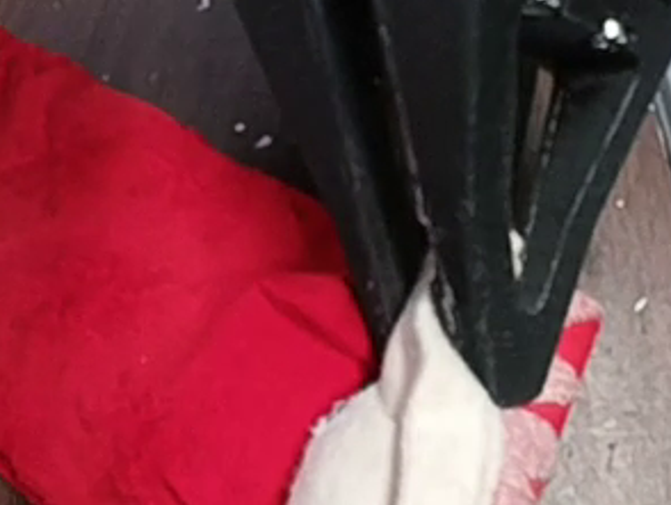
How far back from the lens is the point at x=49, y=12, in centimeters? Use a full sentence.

From the viewpoint of this photo, the point at x=49, y=12 is 20.1 centimeters away.

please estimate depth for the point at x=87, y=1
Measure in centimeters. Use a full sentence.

Seen from the camera, the point at x=87, y=1 lies at a depth of 20.4 centimeters.

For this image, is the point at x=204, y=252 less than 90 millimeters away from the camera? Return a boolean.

false

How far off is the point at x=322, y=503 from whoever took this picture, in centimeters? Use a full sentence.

The camera sees the point at x=322, y=503 at a depth of 10.7 centimeters.

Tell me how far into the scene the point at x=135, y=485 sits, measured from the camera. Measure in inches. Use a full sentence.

The estimated depth of the point at x=135, y=485 from the camera is 4.7 inches.

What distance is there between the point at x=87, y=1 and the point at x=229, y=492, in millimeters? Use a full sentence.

The point at x=229, y=492 lies at a distance from the point at x=87, y=1 of about 148 millimeters.

